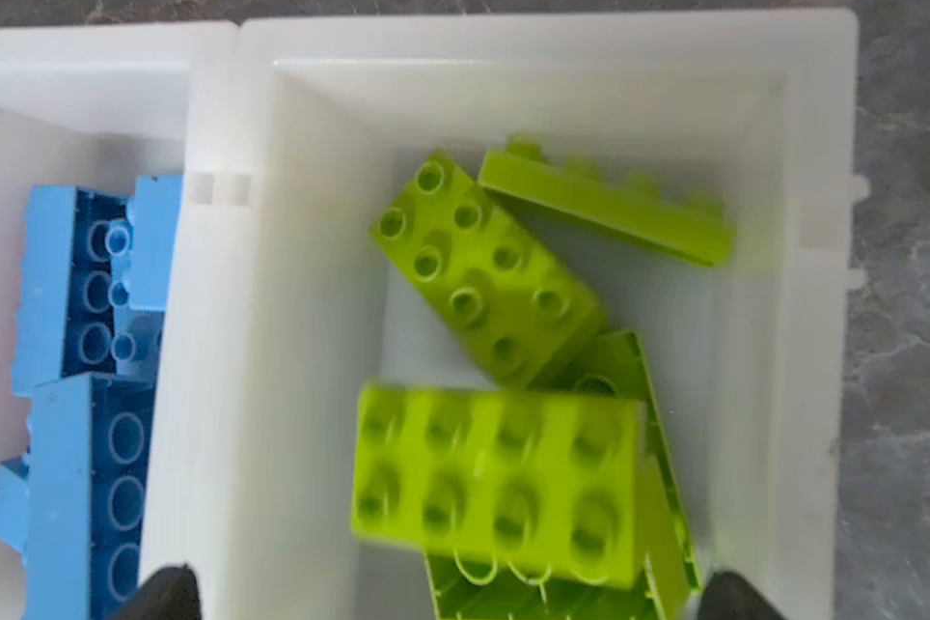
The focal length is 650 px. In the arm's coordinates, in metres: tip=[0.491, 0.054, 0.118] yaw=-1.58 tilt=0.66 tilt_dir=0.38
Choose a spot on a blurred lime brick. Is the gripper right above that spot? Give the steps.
Blurred lime brick: pixel (496, 493)
Spot straight below the gripper: (501, 516)
Offset right in the picture ~ -0.001 m
Offset up in the picture ~ 0.004 m
Picture right, in the arm's axes = (cos(yaw), sin(yaw)) = (cos(-1.58), sin(-1.58)) = (-0.009, -1.000)
Picture up, in the arm's axes = (-sin(yaw), cos(yaw)) = (1.000, -0.009)
Move = offset right * picture right + offset up * picture up = -0.001 * (-0.009, -1.000) + 0.004 * (1.000, -0.009) = (0.004, 0.001) m
New position = tip + move = (0.491, 0.054) + (0.004, 0.001) = (0.495, 0.055) m
Length of the move = sqrt(0.004**2 + 0.001**2) = 0.004 m
Lined up (within 0.02 m)? 0.004 < 0.02, so yes
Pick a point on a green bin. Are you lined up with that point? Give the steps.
Green bin: pixel (816, 352)
Spot straight below the gripper: (501, 516)
Offset right in the picture ~ 0.057 m
Offset up in the picture ~ 0.033 m
Picture right, in the arm's axes = (cos(yaw), sin(yaw)) = (cos(-1.58), sin(-1.58)) = (-0.009, -1.000)
Picture up, in the arm's axes = (-sin(yaw), cos(yaw)) = (1.000, -0.009)
Move = offset right * picture right + offset up * picture up = 0.057 * (-0.009, -1.000) + 0.033 * (1.000, -0.009) = (0.032, -0.057) m
New position = tip + move = (0.491, 0.054) + (0.032, -0.057) = (0.523, -0.003) m
Length of the move = sqrt(0.032**2 + (-0.057)**2) = 0.065 m
Lined up (within 0.02 m)? 0.065 >= 0.02, so no
